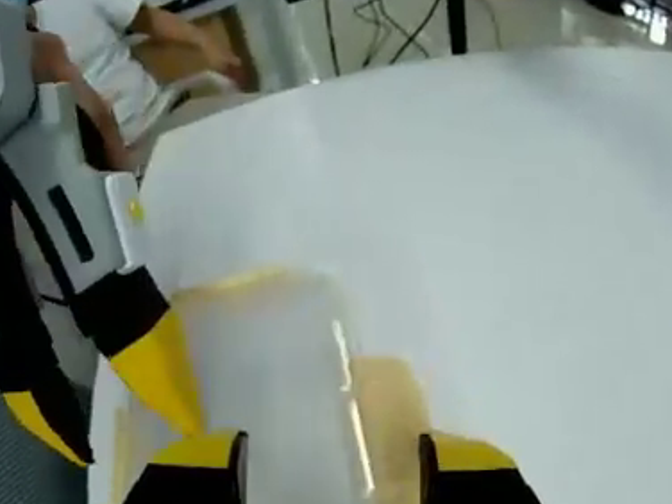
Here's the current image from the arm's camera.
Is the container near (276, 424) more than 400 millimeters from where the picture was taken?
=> No.
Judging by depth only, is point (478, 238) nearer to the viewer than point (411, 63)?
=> Yes.
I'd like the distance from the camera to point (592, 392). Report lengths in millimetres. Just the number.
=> 170
